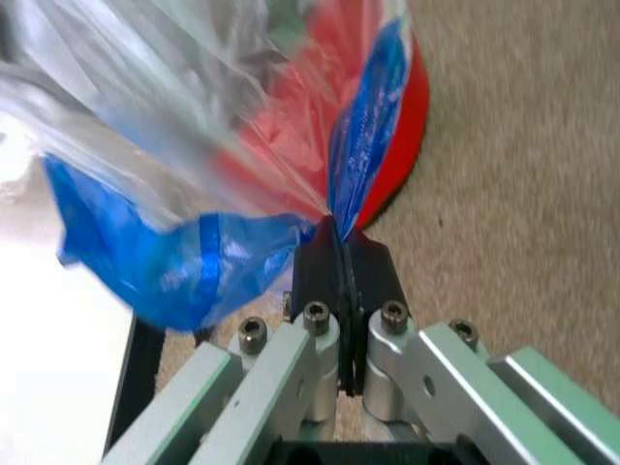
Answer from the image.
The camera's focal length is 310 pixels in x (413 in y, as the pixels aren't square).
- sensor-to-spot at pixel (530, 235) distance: 20.3 centimeters
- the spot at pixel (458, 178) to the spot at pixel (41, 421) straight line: 46.1 centimeters
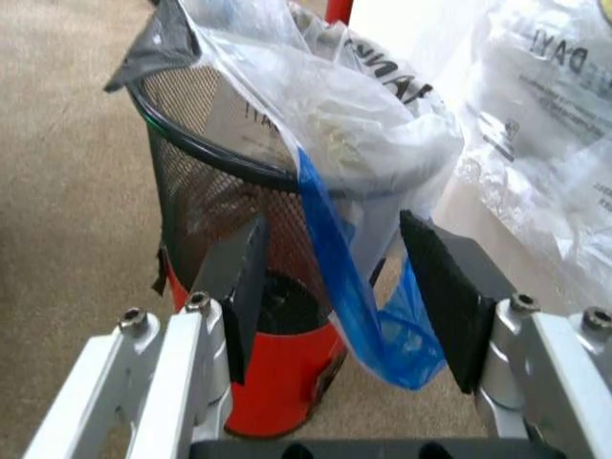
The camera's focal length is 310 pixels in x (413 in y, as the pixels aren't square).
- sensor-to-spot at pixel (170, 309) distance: 40.2 centimeters
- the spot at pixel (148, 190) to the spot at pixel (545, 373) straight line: 56.1 centimeters
